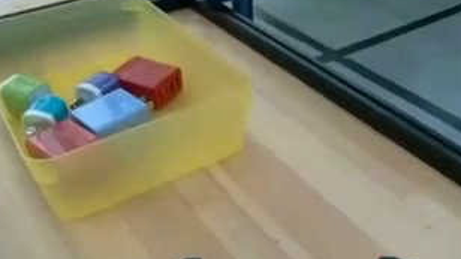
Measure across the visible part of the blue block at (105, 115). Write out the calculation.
Real size ≈ 5.5 cm
Opposite edges: (83, 124), (141, 101)
Apparent size = sqrt((141 - 83)^2 + (124 - 101)^2) = 62 px
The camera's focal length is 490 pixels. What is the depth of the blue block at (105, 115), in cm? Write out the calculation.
Distance = focal length * real size / apparent size = 490 * 5.5 / 62 = 43.5 cm
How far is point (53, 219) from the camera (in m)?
0.374
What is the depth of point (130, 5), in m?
0.550
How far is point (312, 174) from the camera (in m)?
0.410
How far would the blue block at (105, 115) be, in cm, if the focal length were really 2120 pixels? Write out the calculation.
Distance = focal length * real size / apparent size = 2120 * 5.5 / 62 = 188.1 cm
